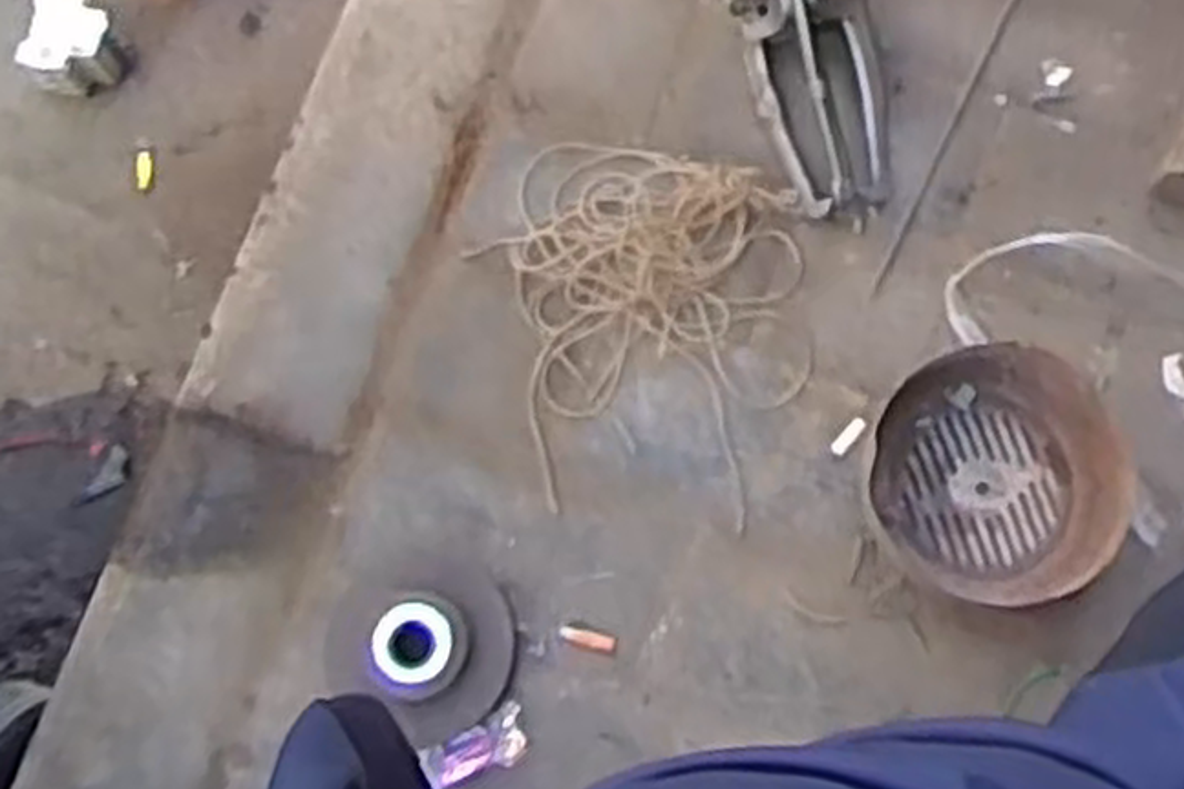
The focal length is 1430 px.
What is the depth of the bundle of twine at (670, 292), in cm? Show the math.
Opposite edges: (555, 143), (555, 513)
Real size ≈ 26.5 cm
Size in pixels = 513 - 143 = 370 px
Depth = focal length · real size / size in pixels = 1430 · 26.5 / 370 = 102.4 cm
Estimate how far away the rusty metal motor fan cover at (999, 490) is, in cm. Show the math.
Opposite edges: (866, 477), (1135, 477)
Real size ≈ 18.4 cm
Size in pixels = 1135 - 866 = 269 px
Depth = focal length · real size / size in pixels = 1430 · 18.4 / 269 = 97.8 cm
